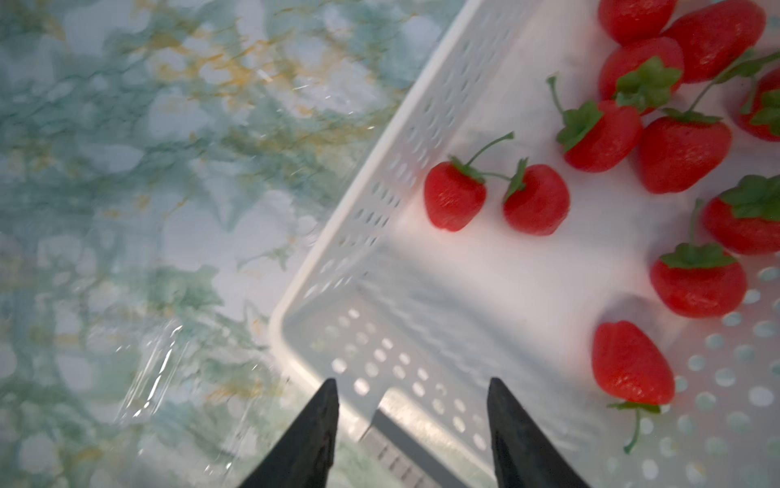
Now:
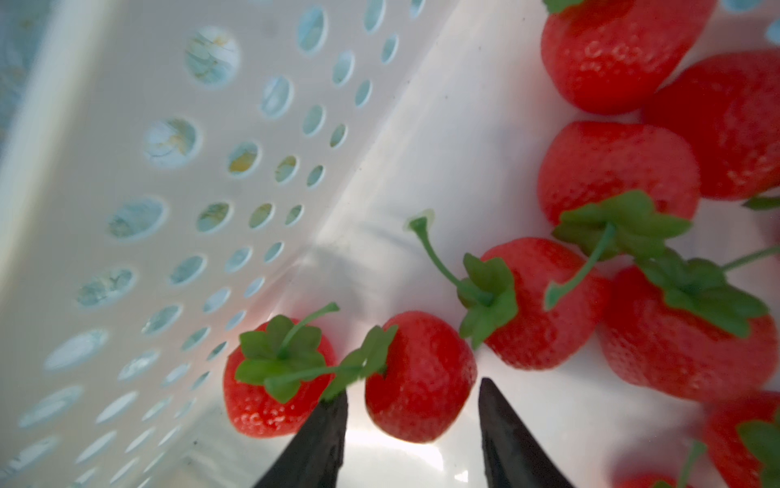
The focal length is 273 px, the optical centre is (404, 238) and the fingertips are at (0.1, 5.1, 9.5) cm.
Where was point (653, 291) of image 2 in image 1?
[667, 119]
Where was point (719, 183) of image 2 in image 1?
[694, 66]
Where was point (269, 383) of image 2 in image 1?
[468, 170]
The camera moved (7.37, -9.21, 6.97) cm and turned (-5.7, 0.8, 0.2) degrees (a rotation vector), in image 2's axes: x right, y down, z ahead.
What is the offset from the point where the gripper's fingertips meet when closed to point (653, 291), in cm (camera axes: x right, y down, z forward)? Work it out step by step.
Match in image 1: (667, 119)
Lens distortion: small, but non-square pixels can throw off triangulation
Depth by eye ≈ 7.7 cm
Right of the camera = (x − centre x) × depth / focal length = (653 − 404) × 7.7 / 273 = 7.0 cm
Down from the camera = (y − centre y) × depth / focal length = (291 − 238) × 7.7 / 273 = 1.5 cm
Offset = (right, down, depth) − fingertips = (7.0, 1.5, 7.7) − (0.1, 5.1, 9.5) = (6.9, -3.6, -1.8) cm
Is that point where the fingertips would close? no
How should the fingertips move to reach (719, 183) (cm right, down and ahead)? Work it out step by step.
Match in image 1: (694, 66)
Lens distortion: small, but non-square pixels can throw off triangulation
Depth by eye ≈ 7.6 cm
Right of the camera = (x − centre x) × depth / focal length = (719 − 404) × 7.6 / 273 = 8.8 cm
Down from the camera = (y − centre y) × depth / focal length = (183 − 238) × 7.6 / 273 = -1.5 cm
Offset = (right, down, depth) − fingertips = (8.8, -1.5, 7.6) − (0.1, 5.1, 9.5) = (8.7, -6.6, -1.9) cm
Is that point where the fingertips would close? no
